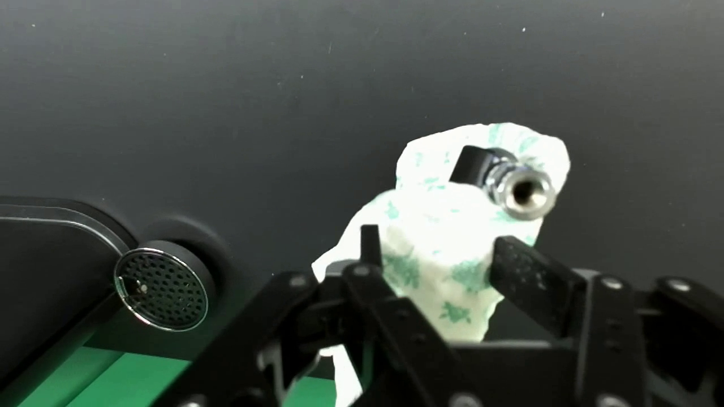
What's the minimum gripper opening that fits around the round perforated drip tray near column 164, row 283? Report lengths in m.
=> 0.088 metres
